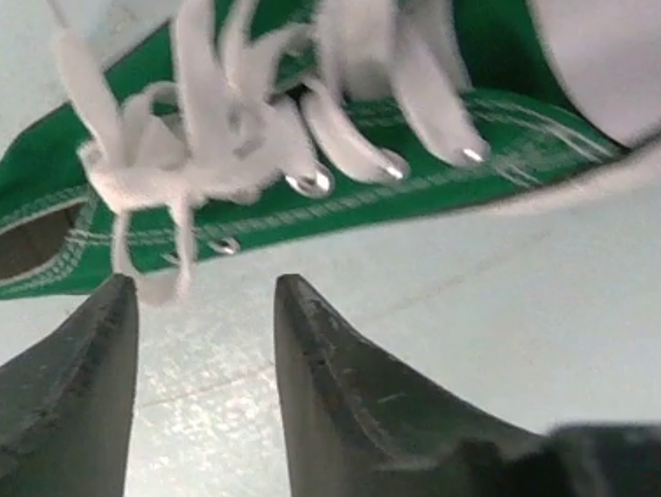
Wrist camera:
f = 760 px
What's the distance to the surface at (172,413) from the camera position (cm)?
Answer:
roughly 29.9 cm
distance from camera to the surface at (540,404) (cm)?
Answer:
roughly 23.0 cm
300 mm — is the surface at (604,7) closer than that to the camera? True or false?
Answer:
true
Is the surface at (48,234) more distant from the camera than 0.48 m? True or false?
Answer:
false
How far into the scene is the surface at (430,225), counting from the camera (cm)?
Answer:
roughly 22.8 cm
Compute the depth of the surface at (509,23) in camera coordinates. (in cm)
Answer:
roughly 15.9 cm
